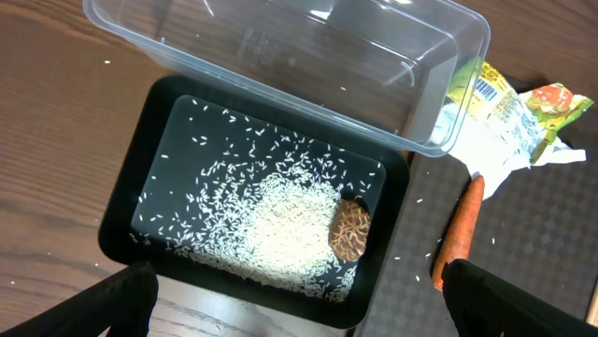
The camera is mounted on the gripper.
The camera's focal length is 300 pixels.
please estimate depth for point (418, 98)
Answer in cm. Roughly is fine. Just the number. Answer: 34
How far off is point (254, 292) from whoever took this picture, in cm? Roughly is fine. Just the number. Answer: 32
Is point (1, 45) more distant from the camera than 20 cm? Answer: yes
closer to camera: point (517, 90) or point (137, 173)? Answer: point (137, 173)
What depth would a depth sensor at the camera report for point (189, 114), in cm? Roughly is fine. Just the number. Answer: 33
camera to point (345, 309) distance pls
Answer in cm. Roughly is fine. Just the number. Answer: 33
